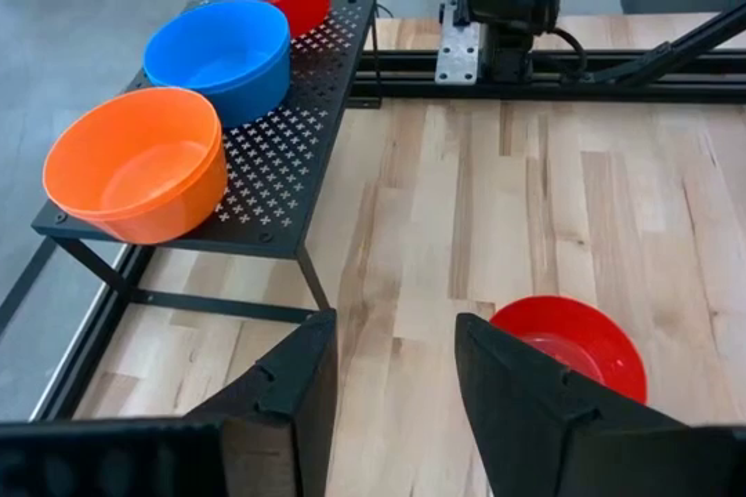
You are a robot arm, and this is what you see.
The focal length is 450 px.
> I'm curious how wide the orange mini bowl located at (137, 164) is. In metres, please. Leave out the unit.
0.115
> Tell me the distance from the viewpoint to the red bowl located at (551, 322). In metres, please. Leave out the unit.
0.367
> Kindly provide the distance between the red bowl located at (551, 322) and the orange mini bowl located at (137, 164). In metres, please. Leave out the unit.
0.354
